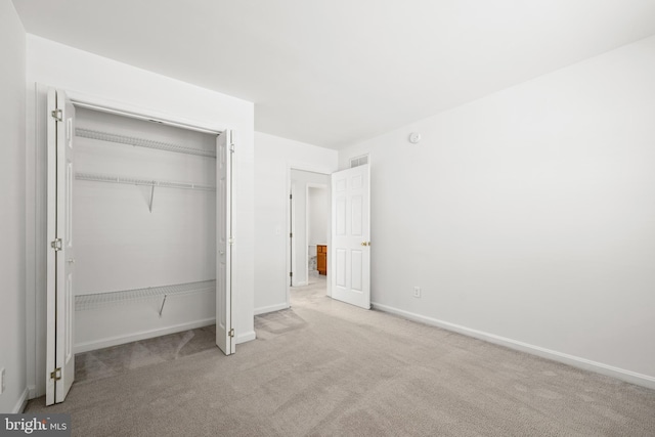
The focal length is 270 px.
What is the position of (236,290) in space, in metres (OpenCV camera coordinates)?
(-0.97, 0.76, 2.93)

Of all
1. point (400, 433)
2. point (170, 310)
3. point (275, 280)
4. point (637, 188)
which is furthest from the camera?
point (275, 280)

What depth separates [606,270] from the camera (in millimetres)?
2324

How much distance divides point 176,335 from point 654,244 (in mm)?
4600

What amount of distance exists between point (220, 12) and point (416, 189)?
2.93m

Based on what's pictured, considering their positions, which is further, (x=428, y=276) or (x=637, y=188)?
(x=428, y=276)

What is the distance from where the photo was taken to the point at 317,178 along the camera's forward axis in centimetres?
627

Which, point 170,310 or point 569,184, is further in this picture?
point 170,310

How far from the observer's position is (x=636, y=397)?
2.01m

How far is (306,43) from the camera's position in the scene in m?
2.17

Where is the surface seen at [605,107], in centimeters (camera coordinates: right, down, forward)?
(237, -94, 234)

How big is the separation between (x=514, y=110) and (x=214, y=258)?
12.8ft

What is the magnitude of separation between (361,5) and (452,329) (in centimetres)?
340

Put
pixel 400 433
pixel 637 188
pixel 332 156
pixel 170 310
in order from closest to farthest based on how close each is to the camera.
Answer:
pixel 400 433 → pixel 637 188 → pixel 170 310 → pixel 332 156

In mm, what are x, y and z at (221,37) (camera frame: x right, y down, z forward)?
(-810, -1386, 2100)

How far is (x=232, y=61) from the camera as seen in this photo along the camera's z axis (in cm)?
241

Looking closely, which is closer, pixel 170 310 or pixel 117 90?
pixel 117 90

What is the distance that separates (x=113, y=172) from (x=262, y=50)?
82.7 inches

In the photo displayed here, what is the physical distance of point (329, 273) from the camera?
4.97 metres

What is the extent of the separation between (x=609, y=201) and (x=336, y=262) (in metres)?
3.46

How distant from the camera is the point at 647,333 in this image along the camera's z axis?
2.14 m

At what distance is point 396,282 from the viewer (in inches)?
159

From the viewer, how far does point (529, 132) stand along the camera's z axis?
275 centimetres
